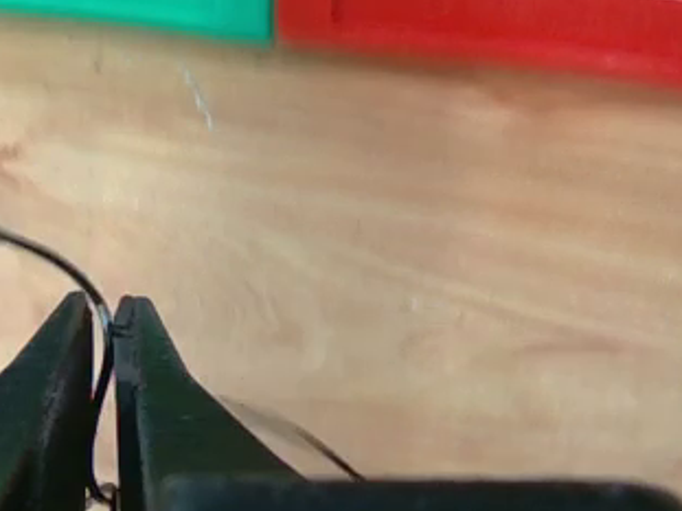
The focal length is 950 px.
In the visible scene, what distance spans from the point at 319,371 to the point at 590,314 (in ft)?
0.237

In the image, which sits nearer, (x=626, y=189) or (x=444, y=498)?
(x=444, y=498)

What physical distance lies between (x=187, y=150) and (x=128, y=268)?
0.040 meters

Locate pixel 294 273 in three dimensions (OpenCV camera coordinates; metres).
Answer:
(-0.014, 0.005, 0.274)

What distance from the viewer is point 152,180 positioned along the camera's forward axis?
282 mm

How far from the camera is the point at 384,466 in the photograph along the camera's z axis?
0.262 meters

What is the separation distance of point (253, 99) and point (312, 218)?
4.1cm

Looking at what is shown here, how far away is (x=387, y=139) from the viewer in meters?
0.277

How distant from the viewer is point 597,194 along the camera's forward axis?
269mm

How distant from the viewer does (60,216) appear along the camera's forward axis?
284 millimetres

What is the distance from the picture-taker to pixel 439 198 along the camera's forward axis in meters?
0.273

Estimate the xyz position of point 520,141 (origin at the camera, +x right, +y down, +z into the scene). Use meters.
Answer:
(0.048, -0.032, 0.273)

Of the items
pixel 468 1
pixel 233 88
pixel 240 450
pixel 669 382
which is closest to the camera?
pixel 240 450

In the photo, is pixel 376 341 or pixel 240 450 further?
pixel 376 341

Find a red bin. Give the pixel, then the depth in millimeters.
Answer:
[523,16], 239 millimeters

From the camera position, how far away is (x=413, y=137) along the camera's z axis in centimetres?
27.6

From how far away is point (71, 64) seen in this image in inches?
11.47

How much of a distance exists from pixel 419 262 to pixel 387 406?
0.041m
